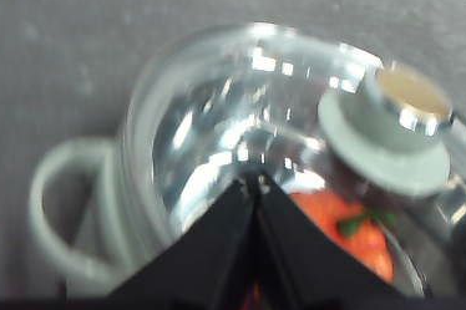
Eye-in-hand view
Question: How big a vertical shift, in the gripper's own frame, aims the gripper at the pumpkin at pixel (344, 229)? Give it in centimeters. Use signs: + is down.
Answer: 12

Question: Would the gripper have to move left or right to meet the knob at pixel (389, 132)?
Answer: right

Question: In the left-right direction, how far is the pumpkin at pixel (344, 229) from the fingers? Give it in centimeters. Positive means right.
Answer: 5

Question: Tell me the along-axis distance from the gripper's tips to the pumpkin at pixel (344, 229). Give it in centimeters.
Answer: 15

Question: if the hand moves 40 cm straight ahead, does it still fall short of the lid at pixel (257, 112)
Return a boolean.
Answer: false

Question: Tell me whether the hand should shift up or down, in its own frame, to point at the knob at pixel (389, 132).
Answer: down

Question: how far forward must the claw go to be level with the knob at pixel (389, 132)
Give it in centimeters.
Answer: 11

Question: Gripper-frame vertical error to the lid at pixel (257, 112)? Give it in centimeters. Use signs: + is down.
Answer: 8

